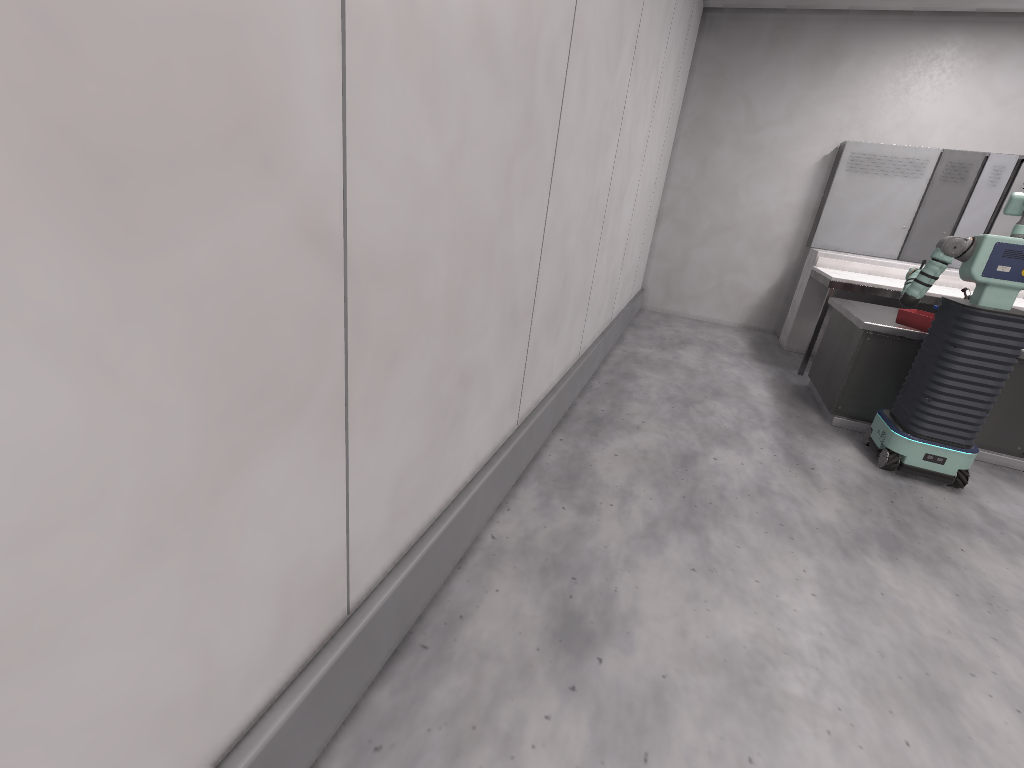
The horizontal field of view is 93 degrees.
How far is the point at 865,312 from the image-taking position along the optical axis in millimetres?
3343

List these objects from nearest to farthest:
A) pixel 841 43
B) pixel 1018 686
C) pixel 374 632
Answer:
1. pixel 374 632
2. pixel 1018 686
3. pixel 841 43

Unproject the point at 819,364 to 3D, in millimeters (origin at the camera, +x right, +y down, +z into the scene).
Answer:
(2397, -152, 3810)

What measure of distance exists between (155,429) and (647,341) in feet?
14.670

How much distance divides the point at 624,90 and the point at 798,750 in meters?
2.790

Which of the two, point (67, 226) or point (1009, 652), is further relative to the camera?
point (1009, 652)

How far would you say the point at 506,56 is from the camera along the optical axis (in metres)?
1.228

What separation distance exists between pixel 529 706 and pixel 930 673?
1281 mm

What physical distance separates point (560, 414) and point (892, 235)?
4253 millimetres

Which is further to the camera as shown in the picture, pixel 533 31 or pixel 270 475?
pixel 533 31

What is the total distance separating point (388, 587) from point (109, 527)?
2.558ft

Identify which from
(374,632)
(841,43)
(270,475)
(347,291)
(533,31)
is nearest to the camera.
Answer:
(270,475)

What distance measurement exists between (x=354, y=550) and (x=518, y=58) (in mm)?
1312

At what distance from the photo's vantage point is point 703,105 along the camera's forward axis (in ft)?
17.014

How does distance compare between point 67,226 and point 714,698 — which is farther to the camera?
point 714,698

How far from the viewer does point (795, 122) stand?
4952 mm

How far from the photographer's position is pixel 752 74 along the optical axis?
4.955 meters

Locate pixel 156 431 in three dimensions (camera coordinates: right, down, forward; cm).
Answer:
(-44.0, 5.9, 60.5)

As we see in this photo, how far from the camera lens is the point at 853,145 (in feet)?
15.235

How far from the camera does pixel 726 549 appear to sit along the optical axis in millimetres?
1955

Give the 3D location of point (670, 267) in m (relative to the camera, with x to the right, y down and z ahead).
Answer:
(1.884, -1.385, 5.809)

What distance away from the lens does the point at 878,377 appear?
3.125 metres

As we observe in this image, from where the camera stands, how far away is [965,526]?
2328 millimetres
